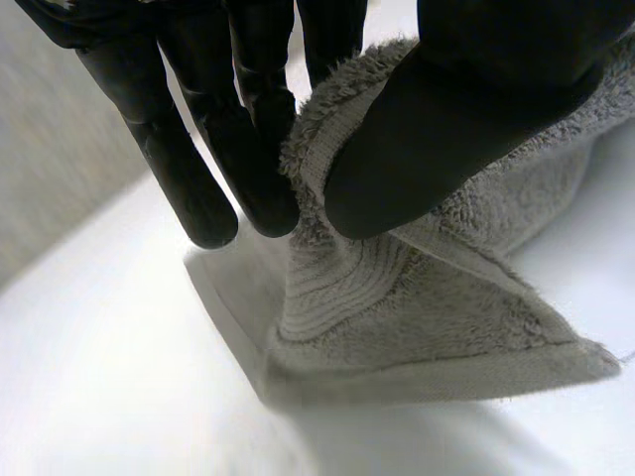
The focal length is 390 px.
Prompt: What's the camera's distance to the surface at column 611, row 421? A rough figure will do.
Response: 0.17 meters

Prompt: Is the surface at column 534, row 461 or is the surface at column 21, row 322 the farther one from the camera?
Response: the surface at column 21, row 322

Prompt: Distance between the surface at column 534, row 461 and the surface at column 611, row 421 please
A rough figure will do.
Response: 0.04 meters

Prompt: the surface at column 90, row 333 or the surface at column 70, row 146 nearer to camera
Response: the surface at column 90, row 333

